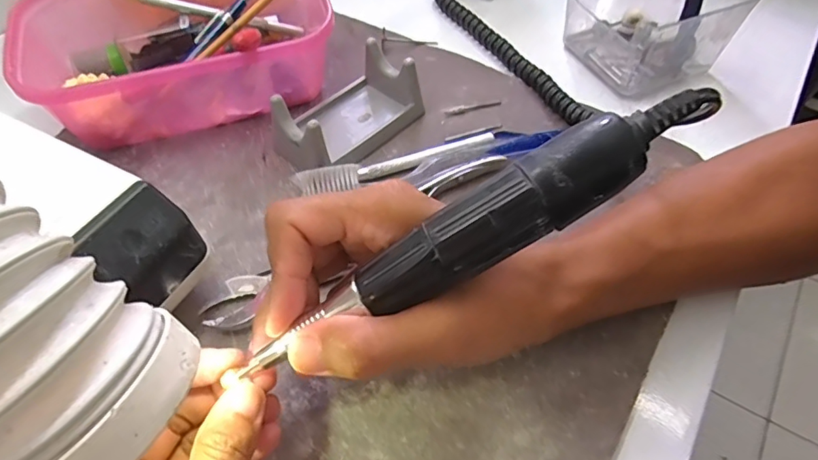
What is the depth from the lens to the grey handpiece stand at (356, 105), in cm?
33.7
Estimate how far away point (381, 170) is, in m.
0.31
